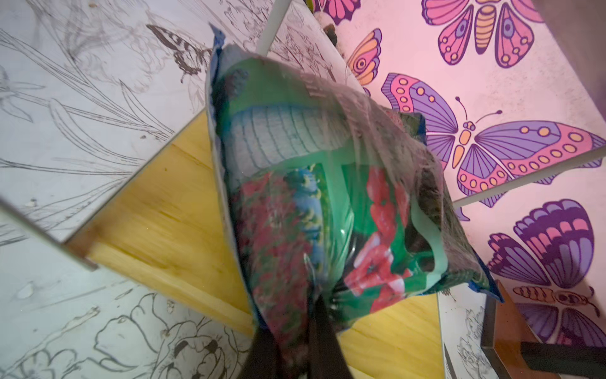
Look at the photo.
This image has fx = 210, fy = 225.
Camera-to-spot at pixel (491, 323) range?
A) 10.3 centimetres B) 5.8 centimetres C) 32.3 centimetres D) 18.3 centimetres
C
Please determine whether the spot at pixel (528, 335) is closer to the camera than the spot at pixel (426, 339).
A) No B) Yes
A
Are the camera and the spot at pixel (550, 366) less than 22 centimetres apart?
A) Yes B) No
B
